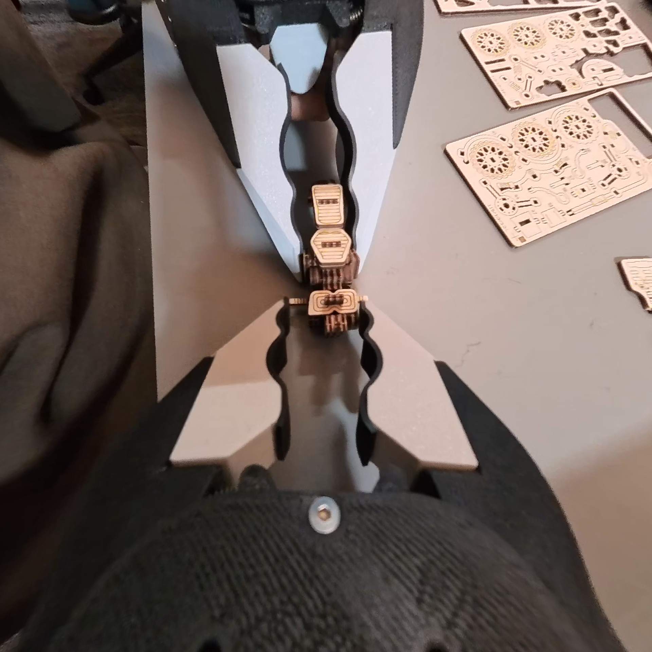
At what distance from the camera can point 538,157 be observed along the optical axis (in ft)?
0.66

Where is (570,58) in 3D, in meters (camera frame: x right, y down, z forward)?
(0.208, -0.228, 0.233)

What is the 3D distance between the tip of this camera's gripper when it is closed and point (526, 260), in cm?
13.8

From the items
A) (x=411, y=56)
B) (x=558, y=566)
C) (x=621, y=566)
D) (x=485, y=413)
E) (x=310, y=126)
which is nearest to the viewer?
(x=558, y=566)

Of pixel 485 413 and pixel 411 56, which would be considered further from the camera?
pixel 411 56

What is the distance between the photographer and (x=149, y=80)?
19.9cm

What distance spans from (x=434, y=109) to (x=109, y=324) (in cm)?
27.2

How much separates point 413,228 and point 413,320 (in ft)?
0.21

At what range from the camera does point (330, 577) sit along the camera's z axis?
0.140ft

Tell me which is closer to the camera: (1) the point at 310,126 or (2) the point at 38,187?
(2) the point at 38,187

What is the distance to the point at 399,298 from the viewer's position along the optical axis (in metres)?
0.17

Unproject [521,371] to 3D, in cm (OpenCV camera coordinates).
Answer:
(11.4, 2.6, 15.9)

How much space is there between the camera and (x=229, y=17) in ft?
0.33

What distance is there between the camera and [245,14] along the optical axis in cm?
10.5

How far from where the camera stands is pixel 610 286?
17.8 centimetres

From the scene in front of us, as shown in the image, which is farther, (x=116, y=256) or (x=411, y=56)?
(x=116, y=256)

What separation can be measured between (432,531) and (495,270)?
0.17 m

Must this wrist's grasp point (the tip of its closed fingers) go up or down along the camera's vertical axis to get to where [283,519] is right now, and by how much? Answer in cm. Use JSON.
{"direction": "down", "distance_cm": 4.9}

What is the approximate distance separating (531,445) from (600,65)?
0.32 metres

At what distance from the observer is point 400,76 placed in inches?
4.59

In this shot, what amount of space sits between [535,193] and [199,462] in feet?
0.83

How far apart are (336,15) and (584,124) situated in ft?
0.75

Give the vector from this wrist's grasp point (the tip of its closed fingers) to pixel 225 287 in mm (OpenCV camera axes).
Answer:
(-59, -9, 9)

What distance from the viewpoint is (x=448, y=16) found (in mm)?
240

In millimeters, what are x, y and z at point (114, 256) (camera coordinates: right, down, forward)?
(-131, -43, 169)

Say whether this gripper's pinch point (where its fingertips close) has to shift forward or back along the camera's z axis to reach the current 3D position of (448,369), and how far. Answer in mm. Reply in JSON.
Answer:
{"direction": "back", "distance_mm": 64}

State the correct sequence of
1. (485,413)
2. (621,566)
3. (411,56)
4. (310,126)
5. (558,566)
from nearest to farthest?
(558,566) → (485,413) → (411,56) → (621,566) → (310,126)
